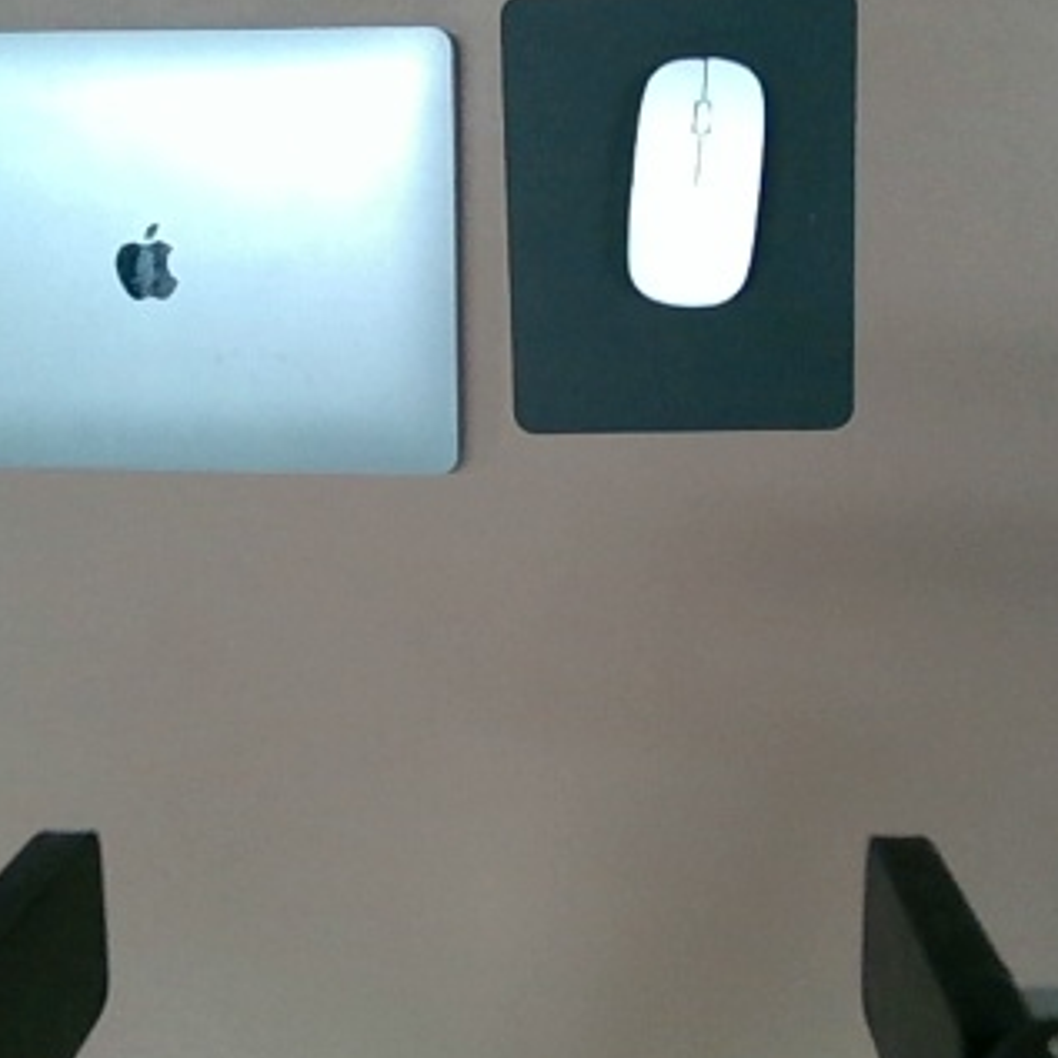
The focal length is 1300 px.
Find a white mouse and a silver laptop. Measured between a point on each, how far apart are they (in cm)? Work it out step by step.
White mouse: pixel (699, 125), depth ≈ 59.3 cm
Silver laptop: pixel (165, 248), depth ≈ 62.5 cm
Offset in the image plane ≈ 26.0 cm
Depth offset = 62.5 − 59.3 = 3.2 cm
Distance = √(offset in the image plane² + depth offset²) = √(26.0² + 3.2²) = 26.2 cm
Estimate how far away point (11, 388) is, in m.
0.645
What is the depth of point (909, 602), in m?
0.643
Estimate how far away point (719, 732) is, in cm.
66.1
